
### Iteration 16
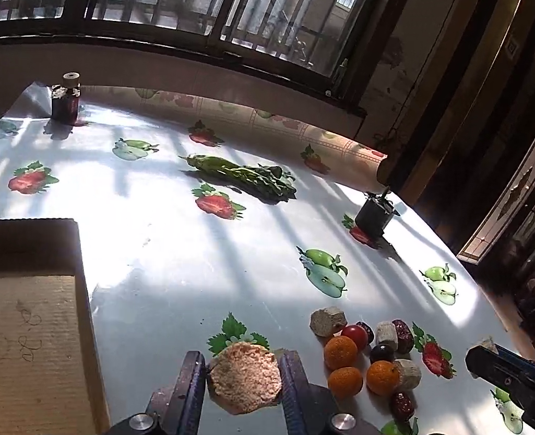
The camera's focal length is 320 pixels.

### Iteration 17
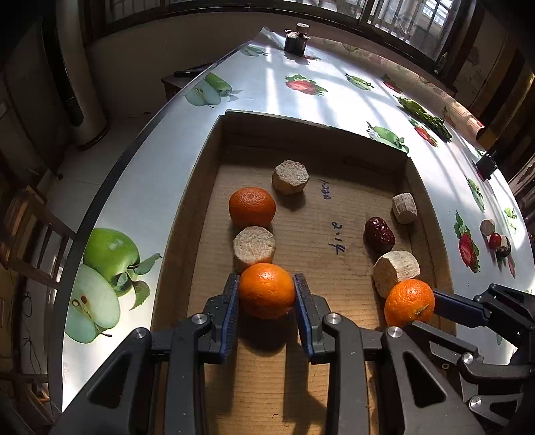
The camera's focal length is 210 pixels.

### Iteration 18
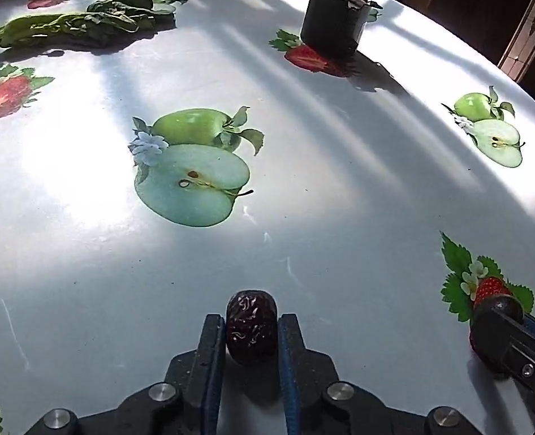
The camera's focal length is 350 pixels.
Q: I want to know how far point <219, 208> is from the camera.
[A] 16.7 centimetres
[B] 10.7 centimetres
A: [A] 16.7 centimetres
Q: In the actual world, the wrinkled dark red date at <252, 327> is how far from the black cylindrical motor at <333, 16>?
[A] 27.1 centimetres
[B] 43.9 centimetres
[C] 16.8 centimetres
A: [A] 27.1 centimetres
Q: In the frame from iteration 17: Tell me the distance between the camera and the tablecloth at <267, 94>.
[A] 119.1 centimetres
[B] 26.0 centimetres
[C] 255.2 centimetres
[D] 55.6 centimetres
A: [B] 26.0 centimetres
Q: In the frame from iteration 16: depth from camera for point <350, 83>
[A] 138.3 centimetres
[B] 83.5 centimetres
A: [A] 138.3 centimetres
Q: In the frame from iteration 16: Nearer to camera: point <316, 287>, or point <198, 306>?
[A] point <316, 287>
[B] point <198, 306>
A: [B] point <198, 306>
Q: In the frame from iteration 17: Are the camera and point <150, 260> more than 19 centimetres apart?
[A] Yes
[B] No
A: [B] No
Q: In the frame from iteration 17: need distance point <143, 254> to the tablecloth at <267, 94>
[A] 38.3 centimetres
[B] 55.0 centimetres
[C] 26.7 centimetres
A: [C] 26.7 centimetres
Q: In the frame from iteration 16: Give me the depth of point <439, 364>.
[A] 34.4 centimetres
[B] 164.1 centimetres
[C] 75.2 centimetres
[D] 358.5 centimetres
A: [A] 34.4 centimetres
